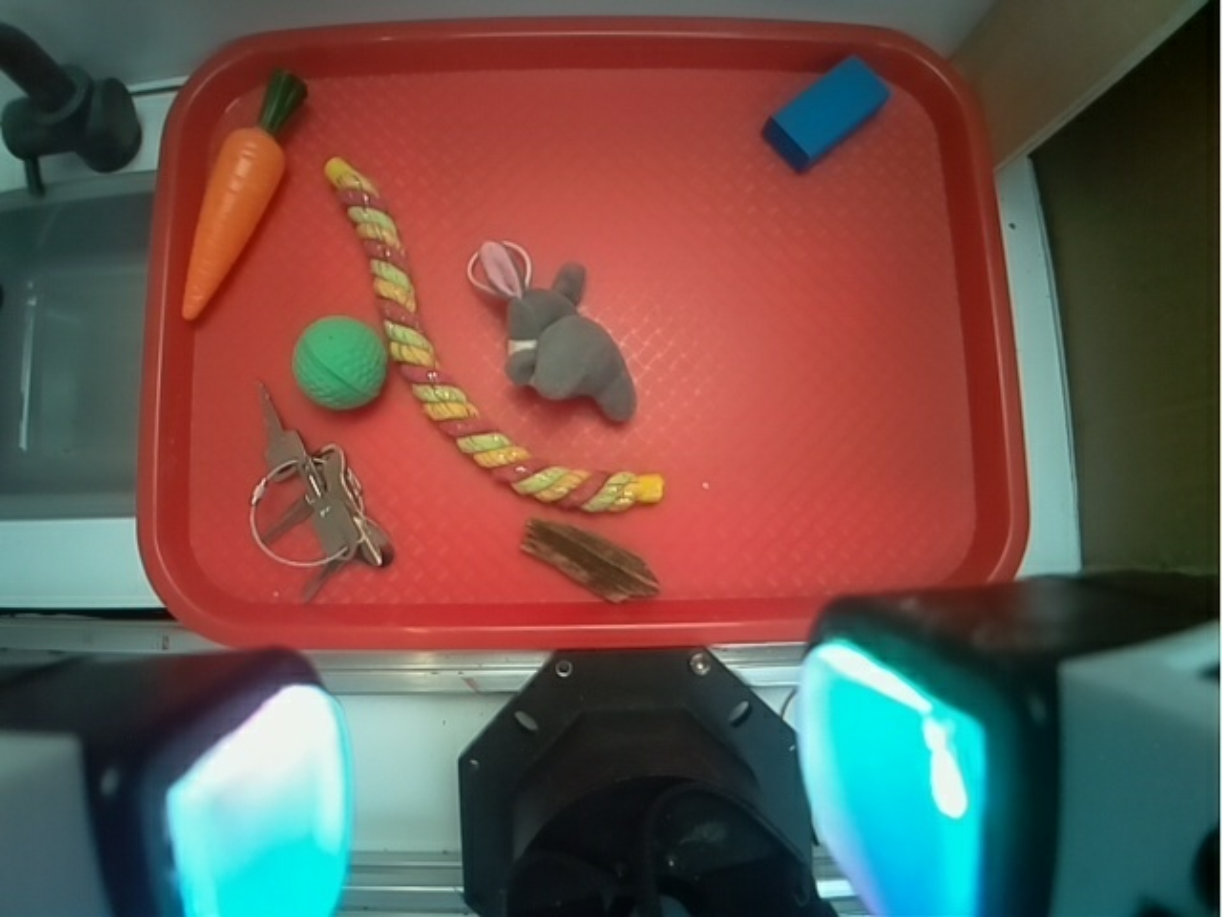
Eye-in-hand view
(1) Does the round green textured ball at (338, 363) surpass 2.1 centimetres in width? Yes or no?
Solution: yes
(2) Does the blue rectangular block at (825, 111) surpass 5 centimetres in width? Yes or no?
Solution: no
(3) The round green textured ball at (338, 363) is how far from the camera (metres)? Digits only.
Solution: 0.265
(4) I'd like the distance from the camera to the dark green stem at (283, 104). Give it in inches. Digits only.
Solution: 11.7
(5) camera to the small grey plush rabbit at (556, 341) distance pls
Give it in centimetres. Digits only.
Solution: 26.4
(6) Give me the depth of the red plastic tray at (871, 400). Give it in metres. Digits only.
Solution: 0.303
